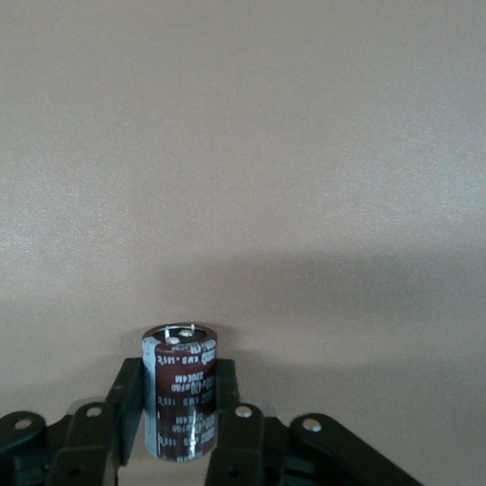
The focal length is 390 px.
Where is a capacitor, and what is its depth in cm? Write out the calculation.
Location: (179, 370)
Edges: (179, 323), (179, 462)
Span in pixels = 462 - 323 = 139 px
Real span ≈ 5.3 cm
Depth = focal length * real span / span in pixels = 390 * 5.3 / 139 = 14.9 cm
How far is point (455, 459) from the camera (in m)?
0.18
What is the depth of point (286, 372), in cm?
17.8
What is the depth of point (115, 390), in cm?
13.5
